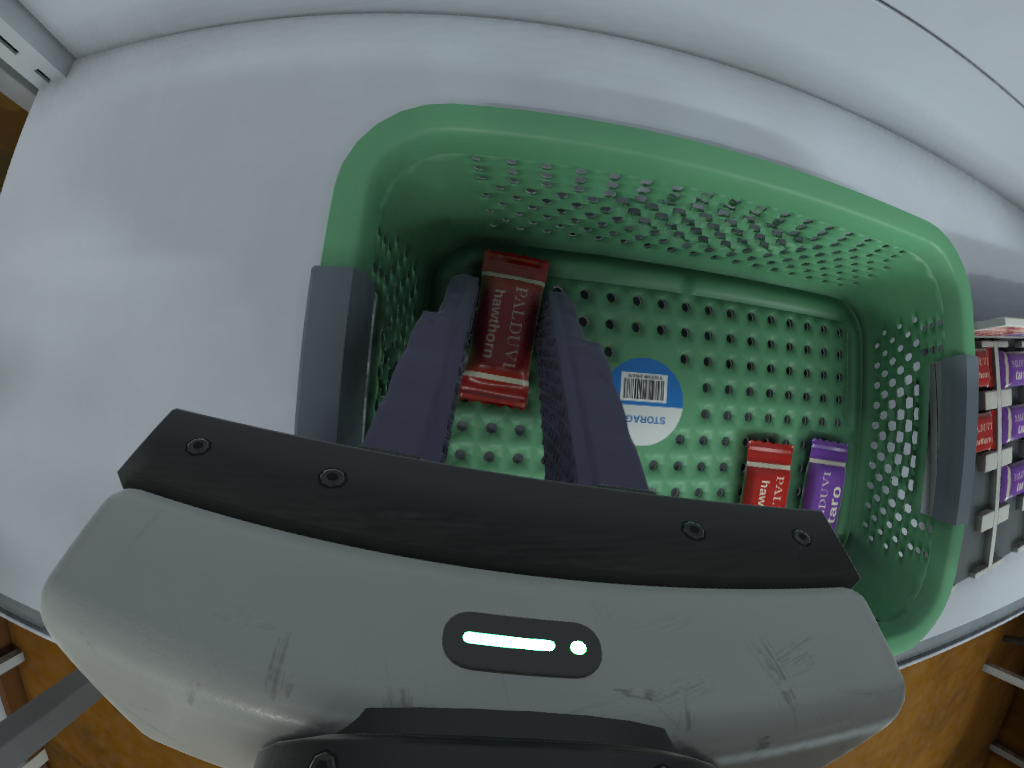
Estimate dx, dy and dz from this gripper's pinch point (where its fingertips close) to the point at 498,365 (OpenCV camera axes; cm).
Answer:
(-0.4, 2.3, -0.5)

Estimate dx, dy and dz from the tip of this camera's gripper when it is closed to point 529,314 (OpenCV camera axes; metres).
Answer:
(0.009, 0.002, -0.003)

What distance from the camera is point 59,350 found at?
0.636ft

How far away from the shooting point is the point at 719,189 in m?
0.172

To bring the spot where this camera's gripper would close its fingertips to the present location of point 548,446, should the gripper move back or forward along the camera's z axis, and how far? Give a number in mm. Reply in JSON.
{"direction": "back", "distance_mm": 70}

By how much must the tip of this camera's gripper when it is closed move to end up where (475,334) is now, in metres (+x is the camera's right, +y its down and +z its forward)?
(-0.013, 0.011, -0.004)

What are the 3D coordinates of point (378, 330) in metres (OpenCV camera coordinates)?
(-0.047, -0.019, 0.170)

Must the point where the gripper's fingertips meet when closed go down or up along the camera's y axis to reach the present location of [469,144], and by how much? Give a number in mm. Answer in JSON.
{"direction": "up", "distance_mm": 53}

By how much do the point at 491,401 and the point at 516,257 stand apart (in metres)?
0.063

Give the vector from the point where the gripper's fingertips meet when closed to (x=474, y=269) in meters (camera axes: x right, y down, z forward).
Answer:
(-0.015, -0.020, 0.009)

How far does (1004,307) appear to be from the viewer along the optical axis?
260 millimetres

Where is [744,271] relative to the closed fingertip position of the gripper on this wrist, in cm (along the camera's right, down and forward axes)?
(11.8, -2.5, 2.0)

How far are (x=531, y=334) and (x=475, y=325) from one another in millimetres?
23

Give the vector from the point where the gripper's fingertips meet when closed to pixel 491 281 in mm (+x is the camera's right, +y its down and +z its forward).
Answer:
(-7, -12, -3)

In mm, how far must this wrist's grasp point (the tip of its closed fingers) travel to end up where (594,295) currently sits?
42

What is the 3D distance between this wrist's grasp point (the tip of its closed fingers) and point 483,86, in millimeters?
123

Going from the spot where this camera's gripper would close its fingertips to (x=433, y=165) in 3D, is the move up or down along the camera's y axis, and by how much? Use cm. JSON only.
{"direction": "up", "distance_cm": 4.9}

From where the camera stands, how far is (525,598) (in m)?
0.059

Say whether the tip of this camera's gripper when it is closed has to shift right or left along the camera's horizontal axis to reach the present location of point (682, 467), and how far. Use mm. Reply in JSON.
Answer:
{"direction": "right", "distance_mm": 81}

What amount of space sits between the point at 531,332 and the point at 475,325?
23 millimetres
